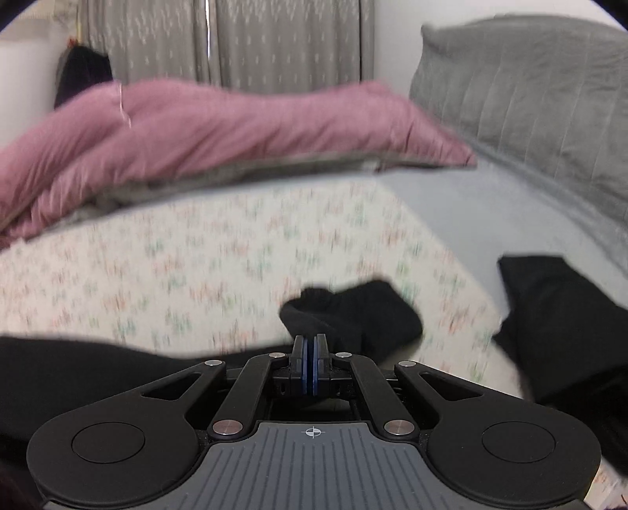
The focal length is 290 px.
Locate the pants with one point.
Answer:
[365,313]

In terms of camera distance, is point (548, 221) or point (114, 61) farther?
point (114, 61)

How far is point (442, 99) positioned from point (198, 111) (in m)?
1.093

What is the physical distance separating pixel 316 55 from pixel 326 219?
2069mm

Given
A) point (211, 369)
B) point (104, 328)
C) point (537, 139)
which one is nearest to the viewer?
point (211, 369)

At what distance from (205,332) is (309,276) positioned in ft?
0.525

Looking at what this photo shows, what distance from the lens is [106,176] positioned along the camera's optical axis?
0.561m

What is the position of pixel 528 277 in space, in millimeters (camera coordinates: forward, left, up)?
(334, -299, -8)

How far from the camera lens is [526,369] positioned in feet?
0.738

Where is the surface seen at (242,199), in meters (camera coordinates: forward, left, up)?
(0.631, 0.164, 0.164)

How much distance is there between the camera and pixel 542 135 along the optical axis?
0.640 metres

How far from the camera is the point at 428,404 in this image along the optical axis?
65 mm

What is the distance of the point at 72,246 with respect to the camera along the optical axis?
1.627ft

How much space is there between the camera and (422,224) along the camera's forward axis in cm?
51.7

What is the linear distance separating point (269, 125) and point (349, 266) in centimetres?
46.1

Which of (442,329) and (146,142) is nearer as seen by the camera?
(442,329)

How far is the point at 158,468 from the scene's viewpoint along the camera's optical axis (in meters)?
0.040

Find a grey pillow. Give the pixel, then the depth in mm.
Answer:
(530, 98), 652 mm

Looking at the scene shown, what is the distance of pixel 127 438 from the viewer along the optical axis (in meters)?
0.046
